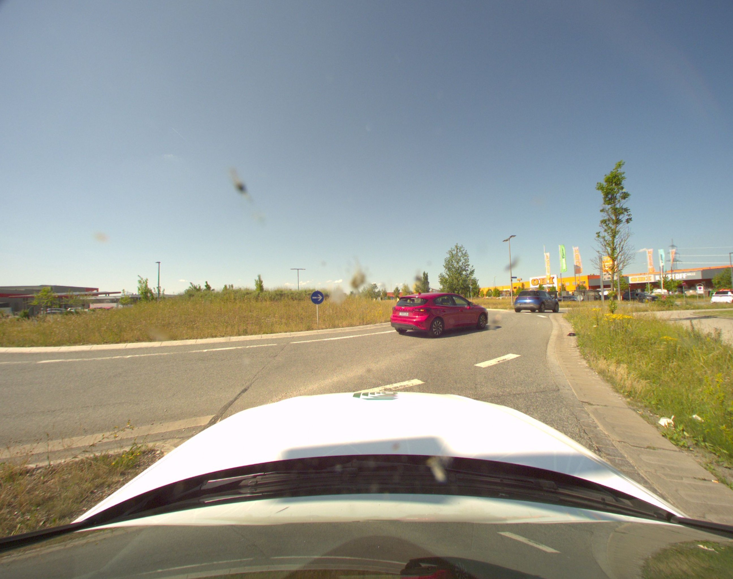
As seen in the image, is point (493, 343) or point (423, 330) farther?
point (423, 330)

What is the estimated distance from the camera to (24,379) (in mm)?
5381

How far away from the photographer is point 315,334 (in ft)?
32.9

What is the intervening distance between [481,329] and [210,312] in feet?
39.1

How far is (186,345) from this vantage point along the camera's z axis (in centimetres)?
859

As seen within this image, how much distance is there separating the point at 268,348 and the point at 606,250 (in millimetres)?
13298

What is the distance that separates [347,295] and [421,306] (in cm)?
1440

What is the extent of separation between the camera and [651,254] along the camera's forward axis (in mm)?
51175

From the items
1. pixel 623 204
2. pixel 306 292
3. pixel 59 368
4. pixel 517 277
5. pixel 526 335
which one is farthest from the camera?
pixel 517 277

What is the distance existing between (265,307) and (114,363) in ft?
26.8

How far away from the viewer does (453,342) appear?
7.81 metres

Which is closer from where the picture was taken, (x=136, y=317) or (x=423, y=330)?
(x=423, y=330)

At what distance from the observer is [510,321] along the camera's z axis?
13.2m

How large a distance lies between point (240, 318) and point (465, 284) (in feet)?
144

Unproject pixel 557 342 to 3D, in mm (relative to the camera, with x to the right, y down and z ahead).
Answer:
(5037, 1463, 7440)

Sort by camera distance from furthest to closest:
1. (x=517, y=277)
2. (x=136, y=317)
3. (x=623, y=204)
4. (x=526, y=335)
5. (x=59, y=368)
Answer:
(x=517, y=277) → (x=136, y=317) → (x=623, y=204) → (x=526, y=335) → (x=59, y=368)

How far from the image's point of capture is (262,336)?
9.60m

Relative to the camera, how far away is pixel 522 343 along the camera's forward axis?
7.37 metres

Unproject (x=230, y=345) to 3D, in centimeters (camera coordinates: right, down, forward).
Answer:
(-435, 173, 843)

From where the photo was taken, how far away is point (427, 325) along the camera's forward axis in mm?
8623

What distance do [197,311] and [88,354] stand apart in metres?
5.96

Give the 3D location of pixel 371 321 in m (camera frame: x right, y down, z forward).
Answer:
(-0.01, 1.58, 13.00)
